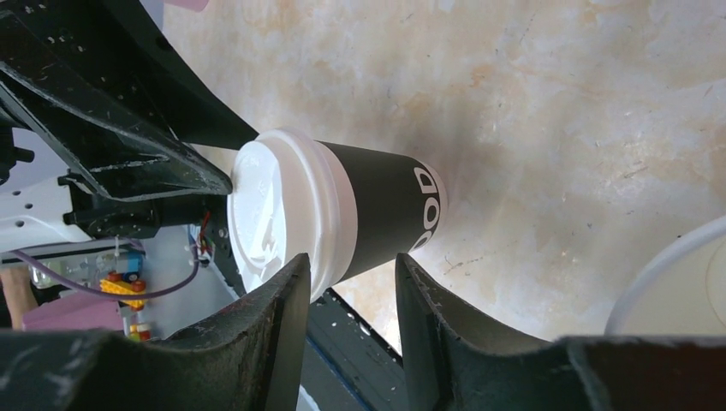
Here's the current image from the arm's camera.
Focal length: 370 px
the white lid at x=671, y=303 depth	16.3 cm
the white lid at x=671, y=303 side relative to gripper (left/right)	right
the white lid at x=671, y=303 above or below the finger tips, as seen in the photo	below
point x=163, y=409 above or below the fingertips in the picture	below
